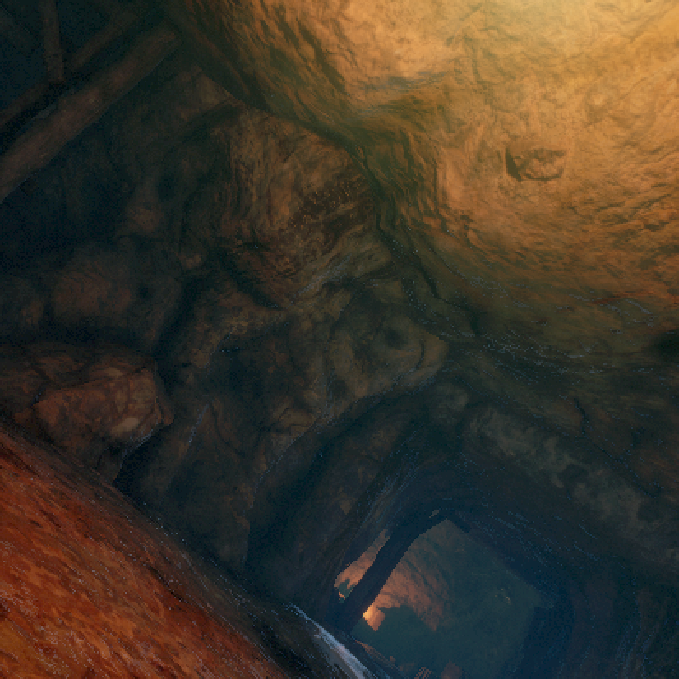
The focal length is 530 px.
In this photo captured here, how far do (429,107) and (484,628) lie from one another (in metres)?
17.0

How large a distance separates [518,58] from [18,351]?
218 inches

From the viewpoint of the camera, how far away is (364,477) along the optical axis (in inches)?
403

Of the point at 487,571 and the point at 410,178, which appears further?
the point at 487,571

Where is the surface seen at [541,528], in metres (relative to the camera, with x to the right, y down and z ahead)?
(4.25, 4.10, 11.97)

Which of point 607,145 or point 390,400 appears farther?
point 390,400

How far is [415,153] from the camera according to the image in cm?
591

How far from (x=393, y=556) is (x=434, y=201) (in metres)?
10.6

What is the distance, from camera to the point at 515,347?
7763mm

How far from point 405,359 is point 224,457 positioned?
3531 mm

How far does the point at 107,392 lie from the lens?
5225 mm

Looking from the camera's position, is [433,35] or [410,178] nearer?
[433,35]

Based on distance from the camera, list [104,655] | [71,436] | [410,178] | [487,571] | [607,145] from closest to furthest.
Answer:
1. [104,655]
2. [607,145]
3. [71,436]
4. [410,178]
5. [487,571]

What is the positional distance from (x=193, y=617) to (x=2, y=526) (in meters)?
1.53

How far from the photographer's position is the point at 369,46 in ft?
16.0

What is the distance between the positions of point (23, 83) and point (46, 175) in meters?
1.55

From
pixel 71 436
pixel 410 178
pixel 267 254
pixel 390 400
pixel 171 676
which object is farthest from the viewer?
pixel 390 400

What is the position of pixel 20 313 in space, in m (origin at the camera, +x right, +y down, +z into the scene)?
(-3.72, -0.30, 5.68)

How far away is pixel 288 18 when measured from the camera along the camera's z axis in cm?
490

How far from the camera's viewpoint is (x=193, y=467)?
25.2 ft

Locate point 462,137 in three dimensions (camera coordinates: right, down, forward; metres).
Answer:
(1.16, -1.97, 5.39)

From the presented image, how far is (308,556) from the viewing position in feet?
31.5

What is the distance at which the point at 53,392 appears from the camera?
4.87 m
